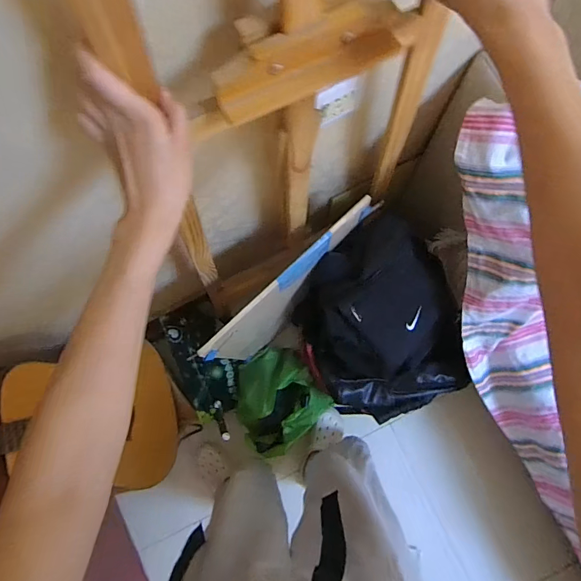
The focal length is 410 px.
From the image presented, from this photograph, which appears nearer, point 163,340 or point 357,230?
point 357,230

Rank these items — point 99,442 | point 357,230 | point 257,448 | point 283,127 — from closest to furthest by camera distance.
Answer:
point 99,442
point 283,127
point 357,230
point 257,448

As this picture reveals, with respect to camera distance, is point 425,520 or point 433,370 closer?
point 433,370

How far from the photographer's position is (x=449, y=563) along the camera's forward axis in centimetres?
124.6

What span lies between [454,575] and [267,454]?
0.664m

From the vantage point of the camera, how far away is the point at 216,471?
126.0cm

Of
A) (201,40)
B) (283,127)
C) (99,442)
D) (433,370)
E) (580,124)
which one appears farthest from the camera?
(433,370)

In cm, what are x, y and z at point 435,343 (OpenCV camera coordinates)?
(39.0, 14.2, 111.3)

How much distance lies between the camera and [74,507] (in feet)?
0.913

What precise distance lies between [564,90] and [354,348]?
75.1 cm

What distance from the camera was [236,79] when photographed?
1.168ft

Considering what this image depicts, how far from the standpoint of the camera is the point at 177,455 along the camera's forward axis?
124.5cm

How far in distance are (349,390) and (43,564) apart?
894 mm

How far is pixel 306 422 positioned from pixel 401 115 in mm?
906

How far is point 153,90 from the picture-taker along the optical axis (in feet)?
1.093

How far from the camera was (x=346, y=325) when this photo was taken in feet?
3.090

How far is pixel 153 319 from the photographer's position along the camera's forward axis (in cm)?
126.5

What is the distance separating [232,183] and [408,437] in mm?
1043

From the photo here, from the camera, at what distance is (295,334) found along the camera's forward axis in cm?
129.3

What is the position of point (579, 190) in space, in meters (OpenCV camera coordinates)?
(0.175, -0.061, 0.251)

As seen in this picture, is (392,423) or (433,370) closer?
(433,370)

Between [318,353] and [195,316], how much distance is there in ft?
1.475

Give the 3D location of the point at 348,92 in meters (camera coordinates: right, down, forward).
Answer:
(0.082, -0.281, 0.587)
